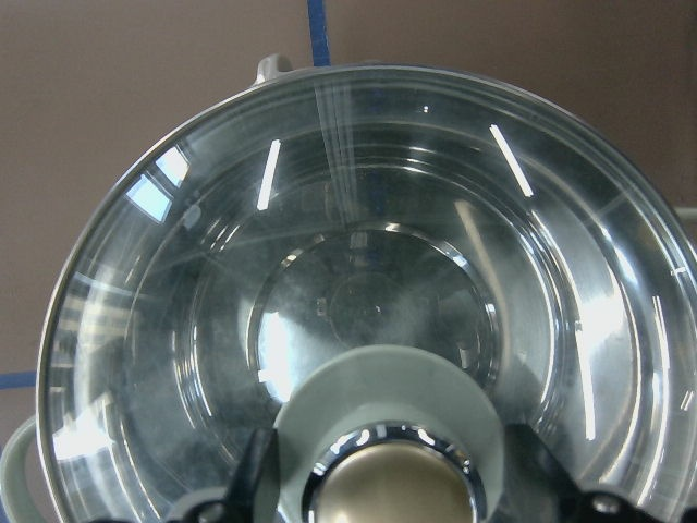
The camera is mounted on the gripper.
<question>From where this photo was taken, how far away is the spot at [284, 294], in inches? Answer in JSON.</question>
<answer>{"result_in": 10.7}</answer>
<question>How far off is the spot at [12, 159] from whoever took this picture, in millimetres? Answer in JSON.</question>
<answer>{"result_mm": 305}</answer>
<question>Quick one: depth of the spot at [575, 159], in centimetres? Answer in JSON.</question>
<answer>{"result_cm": 17.4}</answer>
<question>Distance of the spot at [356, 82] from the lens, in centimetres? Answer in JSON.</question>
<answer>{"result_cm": 17.2}</answer>
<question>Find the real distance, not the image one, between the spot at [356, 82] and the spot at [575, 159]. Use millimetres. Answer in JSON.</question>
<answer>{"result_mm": 80}</answer>
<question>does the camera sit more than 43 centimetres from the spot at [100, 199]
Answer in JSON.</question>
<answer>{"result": false}</answer>
